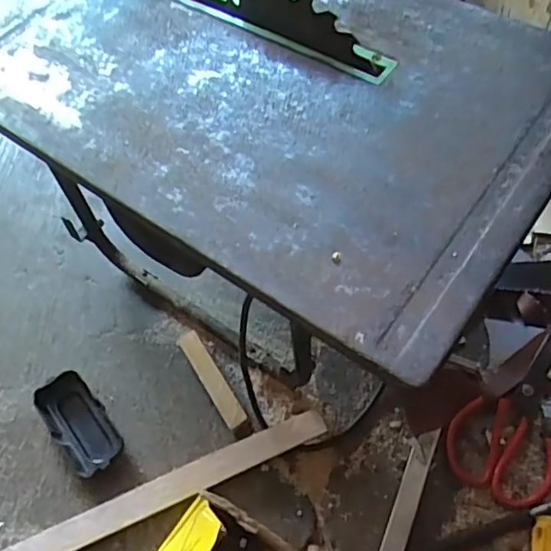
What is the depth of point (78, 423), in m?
0.547
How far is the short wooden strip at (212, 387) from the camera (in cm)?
57.3
